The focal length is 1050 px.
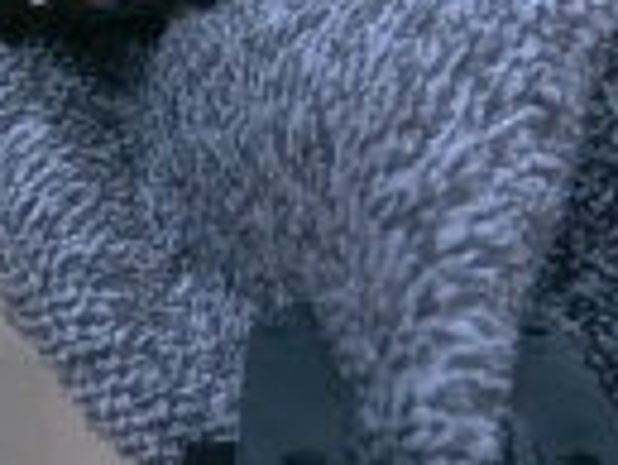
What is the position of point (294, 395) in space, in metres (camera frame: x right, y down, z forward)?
(-0.001, 0.013, 0.083)

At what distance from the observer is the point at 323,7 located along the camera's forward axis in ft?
0.330

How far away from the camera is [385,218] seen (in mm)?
88

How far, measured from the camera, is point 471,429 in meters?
0.079

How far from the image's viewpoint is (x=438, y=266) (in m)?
0.084

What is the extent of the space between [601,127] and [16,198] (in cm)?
6.1

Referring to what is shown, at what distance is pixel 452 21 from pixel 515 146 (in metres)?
0.014

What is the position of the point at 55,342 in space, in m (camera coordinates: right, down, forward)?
(-0.026, 0.011, 0.104)

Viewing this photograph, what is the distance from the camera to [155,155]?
115 millimetres

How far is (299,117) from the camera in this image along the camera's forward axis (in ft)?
0.314

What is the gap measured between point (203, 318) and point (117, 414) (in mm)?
12

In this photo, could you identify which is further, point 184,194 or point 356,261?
point 184,194

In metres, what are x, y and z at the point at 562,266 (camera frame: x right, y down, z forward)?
(0.024, 0.003, 0.098)

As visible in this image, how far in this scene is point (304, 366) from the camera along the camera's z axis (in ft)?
0.287

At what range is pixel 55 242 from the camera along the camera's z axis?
0.356ft

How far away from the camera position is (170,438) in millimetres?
94

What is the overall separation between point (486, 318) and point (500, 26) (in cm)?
2.6

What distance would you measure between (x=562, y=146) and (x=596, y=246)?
0.014 meters
